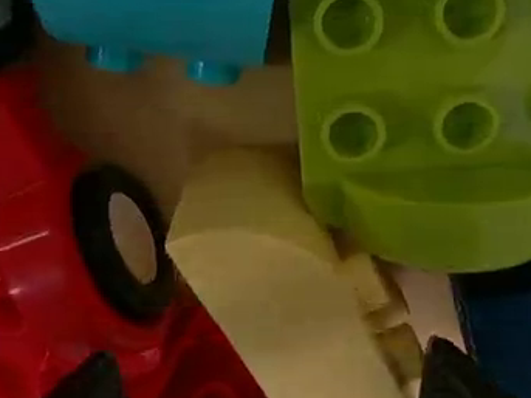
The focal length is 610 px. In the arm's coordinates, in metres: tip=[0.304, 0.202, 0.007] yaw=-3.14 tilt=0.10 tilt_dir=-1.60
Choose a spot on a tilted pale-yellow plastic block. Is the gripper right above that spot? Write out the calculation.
Tilted pale-yellow plastic block: at (287, 322)
Going straight down, the gripper lands at: (271, 377)
Offset right in the picture ≈ 0.003 m
Offset up in the picture ≈ 0.012 m
Picture right, in the arm's axes = (cos(yaw), sin(yaw)) = (cos(-3.14), sin(-3.14)) = (-1.000, -0.002)
Picture up, in the arm's axes = (-sin(yaw), cos(yaw)) = (0.002, -1.000)
Move = offset right × picture right + offset up × picture up = 0.003 × (-1.000, -0.002) + 0.012 × (0.002, -1.000) = (-0.003, -0.012) m
New position = tip + move = (0.304, 0.202) + (-0.003, -0.012) = (0.301, 0.190) m
Distance to move = √((-0.003)² + (-0.012)²) = 0.012 m
Lined up (within 0.02 m)? 0.012 < 0.02, so yes
